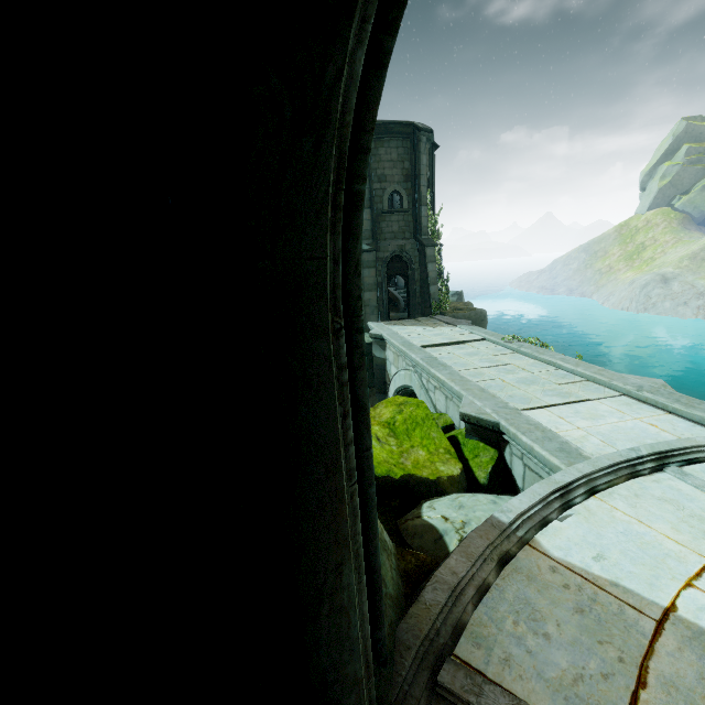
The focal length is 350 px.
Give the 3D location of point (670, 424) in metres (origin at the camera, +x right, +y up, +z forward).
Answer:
(6.12, -1.39, 6.79)

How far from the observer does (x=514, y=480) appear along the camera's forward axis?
6934 millimetres

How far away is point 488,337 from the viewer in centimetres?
1370

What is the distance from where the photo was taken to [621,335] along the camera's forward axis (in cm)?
4009

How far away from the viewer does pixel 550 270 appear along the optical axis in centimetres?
6788

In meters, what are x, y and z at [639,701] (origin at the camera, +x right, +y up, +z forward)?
(2.22, -2.69, 2.72)

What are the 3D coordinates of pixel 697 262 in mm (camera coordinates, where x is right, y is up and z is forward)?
(39524, 10275, 40344)

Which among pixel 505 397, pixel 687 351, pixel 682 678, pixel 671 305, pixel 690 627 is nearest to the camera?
pixel 682 678

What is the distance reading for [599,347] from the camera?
133 ft

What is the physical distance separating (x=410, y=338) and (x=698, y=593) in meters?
11.8

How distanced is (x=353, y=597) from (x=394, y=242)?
61.2ft

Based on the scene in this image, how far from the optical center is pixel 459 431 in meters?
8.44

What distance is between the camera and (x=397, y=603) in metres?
3.47

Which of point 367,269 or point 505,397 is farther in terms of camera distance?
point 367,269

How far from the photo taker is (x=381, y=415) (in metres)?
8.20

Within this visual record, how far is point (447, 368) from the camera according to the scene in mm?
10383

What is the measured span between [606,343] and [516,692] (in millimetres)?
47076

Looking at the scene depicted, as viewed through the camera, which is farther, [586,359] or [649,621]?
[586,359]

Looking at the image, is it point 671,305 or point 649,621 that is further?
point 671,305

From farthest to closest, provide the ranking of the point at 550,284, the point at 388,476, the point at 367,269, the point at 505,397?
the point at 550,284 > the point at 367,269 > the point at 505,397 > the point at 388,476

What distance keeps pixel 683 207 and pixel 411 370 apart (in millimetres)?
66912

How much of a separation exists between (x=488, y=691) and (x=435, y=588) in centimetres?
84

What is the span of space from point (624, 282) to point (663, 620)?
56823mm
